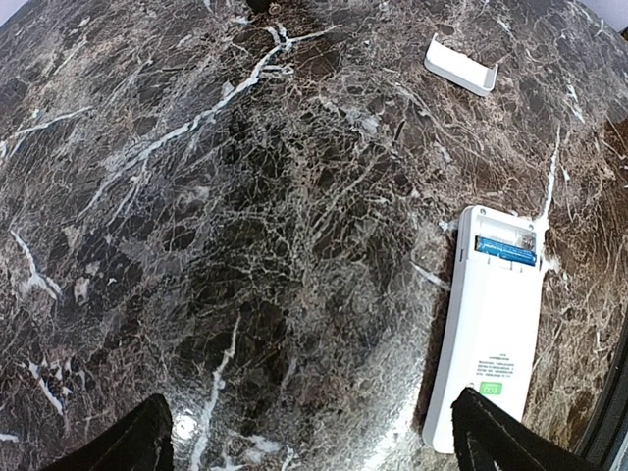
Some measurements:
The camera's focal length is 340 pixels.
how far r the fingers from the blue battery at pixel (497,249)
13.6 centimetres in a straight line.
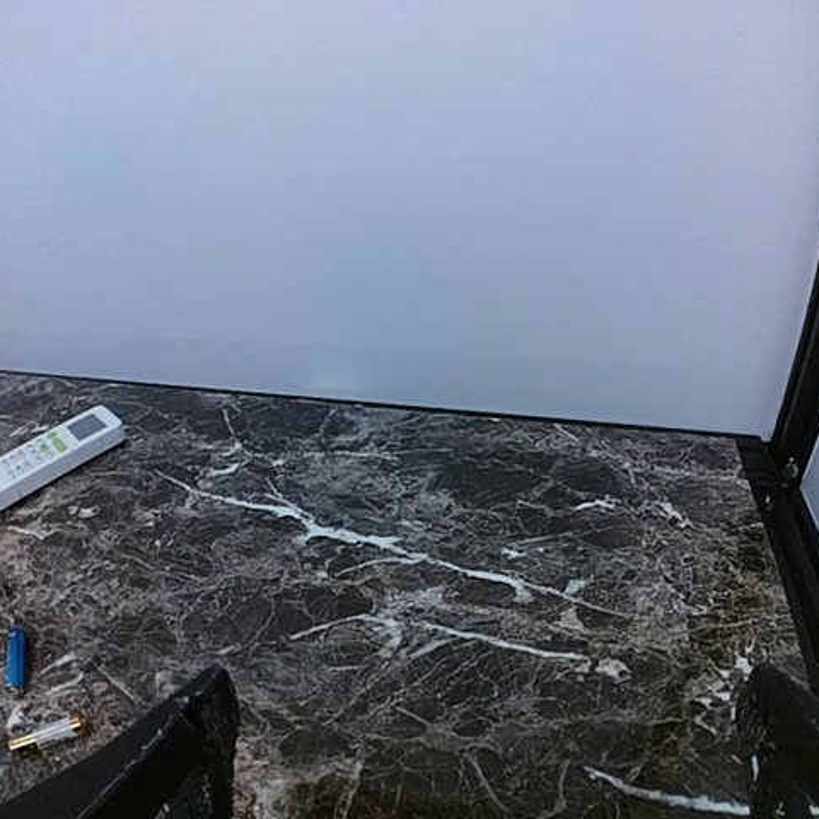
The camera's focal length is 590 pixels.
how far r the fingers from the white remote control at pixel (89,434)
42.6 centimetres in a straight line.
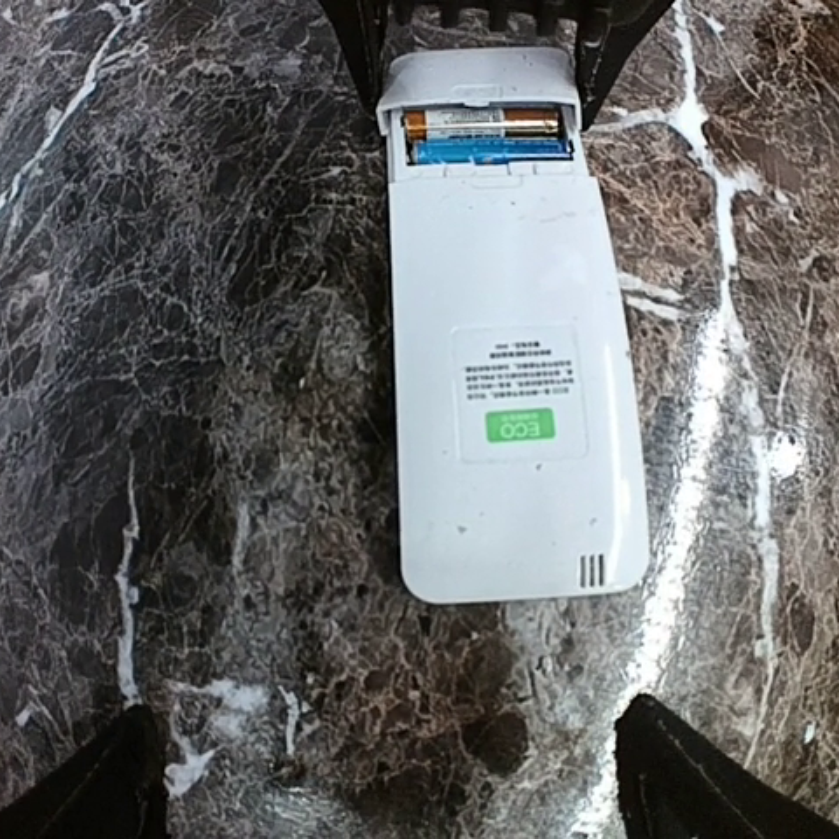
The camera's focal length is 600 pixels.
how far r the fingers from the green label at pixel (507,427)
6.8 centimetres in a straight line.
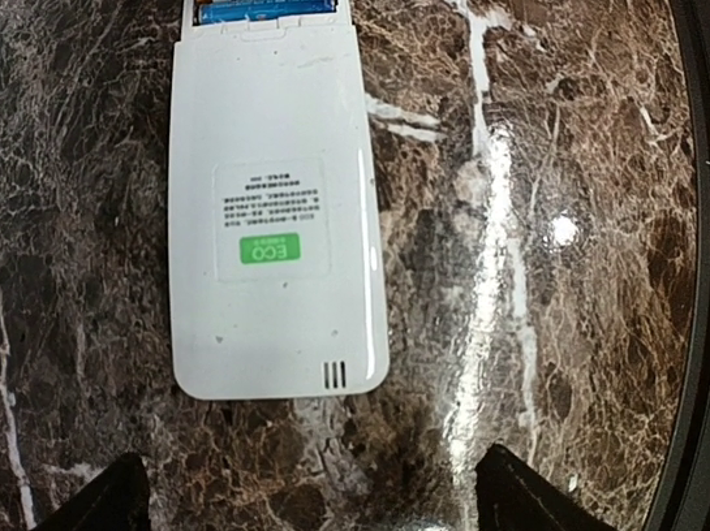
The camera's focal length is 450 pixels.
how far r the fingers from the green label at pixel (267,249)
5.6 centimetres in a straight line.
